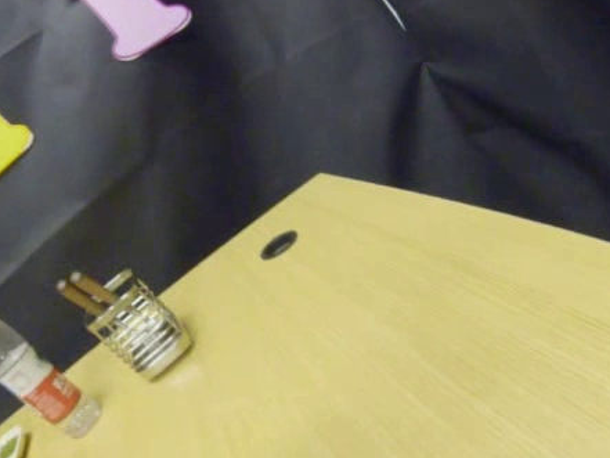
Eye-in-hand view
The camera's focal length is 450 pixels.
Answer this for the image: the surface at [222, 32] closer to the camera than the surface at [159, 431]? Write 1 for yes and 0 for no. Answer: 0
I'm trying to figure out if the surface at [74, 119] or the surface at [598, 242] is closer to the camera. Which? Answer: surface at [598, 242]
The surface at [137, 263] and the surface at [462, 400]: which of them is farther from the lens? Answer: surface at [137, 263]
